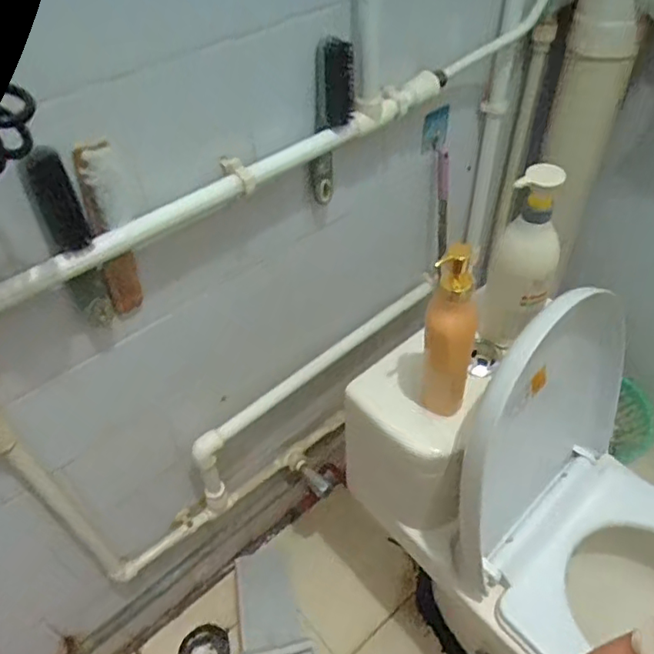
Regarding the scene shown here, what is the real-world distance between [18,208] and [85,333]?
7.03 inches

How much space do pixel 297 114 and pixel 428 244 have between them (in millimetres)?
424

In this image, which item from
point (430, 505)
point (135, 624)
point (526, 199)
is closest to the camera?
point (526, 199)

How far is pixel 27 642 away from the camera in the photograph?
931 millimetres

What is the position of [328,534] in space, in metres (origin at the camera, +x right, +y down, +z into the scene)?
(0.003, 0.471, 1.297)

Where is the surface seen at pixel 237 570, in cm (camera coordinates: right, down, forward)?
(-20.0, 54.4, 127.6)

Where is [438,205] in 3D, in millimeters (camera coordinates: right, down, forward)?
(207, -224, 1055)

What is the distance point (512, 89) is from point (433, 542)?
0.901m

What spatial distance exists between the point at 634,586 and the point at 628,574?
0.020m

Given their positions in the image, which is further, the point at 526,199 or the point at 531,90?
the point at 531,90

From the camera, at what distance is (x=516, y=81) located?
3.710ft

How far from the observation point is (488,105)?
97.2 centimetres

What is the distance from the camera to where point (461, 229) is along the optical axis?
1281mm

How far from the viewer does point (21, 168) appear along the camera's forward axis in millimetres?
528

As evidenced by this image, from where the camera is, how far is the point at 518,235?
2.423ft

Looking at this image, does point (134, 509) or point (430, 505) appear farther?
point (134, 509)

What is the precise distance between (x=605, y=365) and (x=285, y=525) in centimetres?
81.3

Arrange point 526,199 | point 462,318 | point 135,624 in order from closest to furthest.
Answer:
point 462,318 → point 526,199 → point 135,624

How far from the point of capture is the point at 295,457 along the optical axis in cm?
110.5

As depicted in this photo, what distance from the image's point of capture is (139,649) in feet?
3.781

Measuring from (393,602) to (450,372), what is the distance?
2.351 ft

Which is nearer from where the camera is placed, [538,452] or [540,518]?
[540,518]

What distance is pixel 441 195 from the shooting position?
103.5 cm
